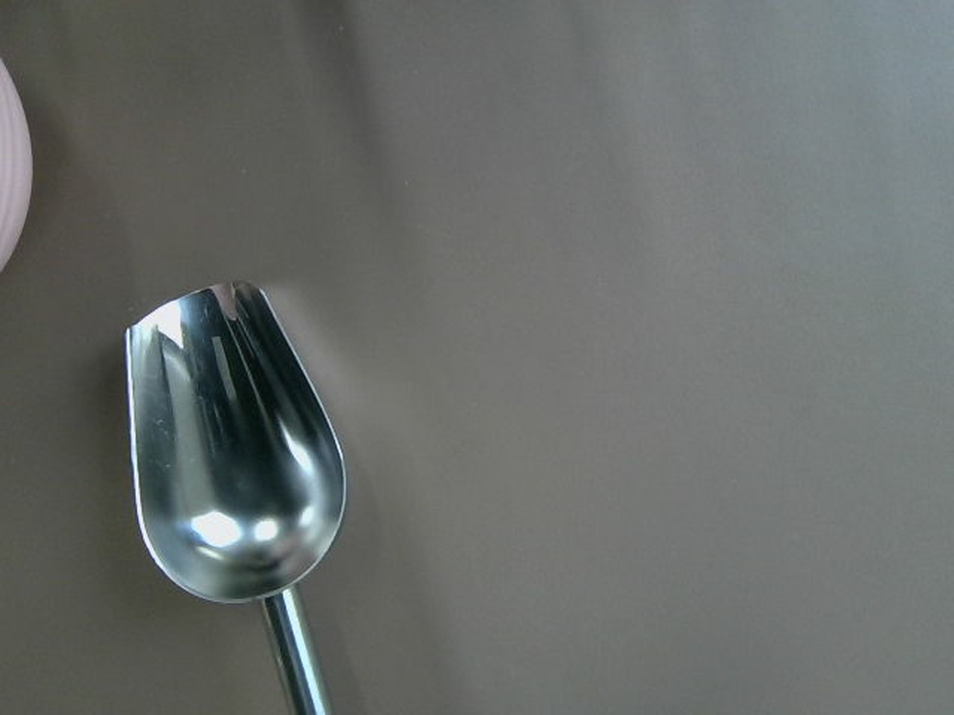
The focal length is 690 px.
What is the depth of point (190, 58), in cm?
34.6
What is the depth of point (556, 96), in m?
0.345
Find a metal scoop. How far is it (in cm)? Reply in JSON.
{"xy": [236, 455], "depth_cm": 33.2}
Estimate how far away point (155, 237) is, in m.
0.351
